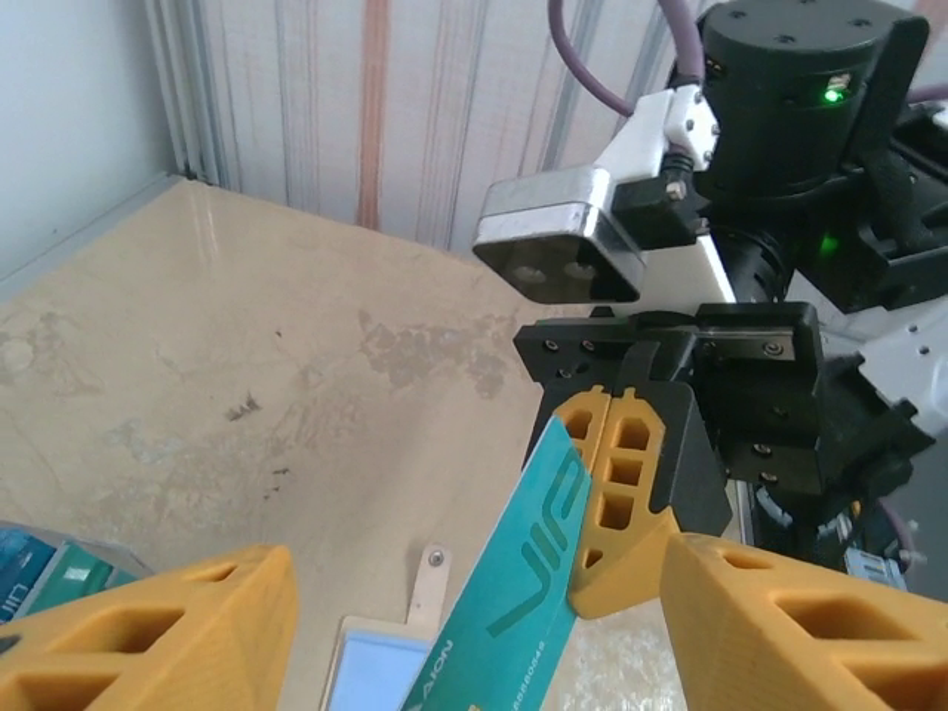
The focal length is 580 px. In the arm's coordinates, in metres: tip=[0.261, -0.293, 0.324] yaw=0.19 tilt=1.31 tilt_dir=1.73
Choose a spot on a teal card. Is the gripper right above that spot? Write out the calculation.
Teal card: at (519, 594)
Where the gripper would land: (443, 666)
Gap right in the image ≈ 0.019 m
Gap up in the image ≈ 0.021 m
Image right, in the arm's axes = (cos(yaw), sin(yaw)) = (cos(0.19), sin(0.19)) = (0.982, 0.189)
Image up, in the arm's axes = (-sin(yaw), cos(yaw)) = (-0.189, 0.982)
Move = gap right × image right + gap up × image up = 0.019 × (0.982, 0.189) + 0.021 × (-0.189, 0.982) = (0.015, 0.024) m
Target = tip + move = (0.261, -0.293) + (0.015, 0.024) = (0.276, -0.269) m
Distance to move = √(0.015² + 0.024²) = 0.028 m
Lined up (within 0.02 m)? 0.028 ≥ 0.02, so no
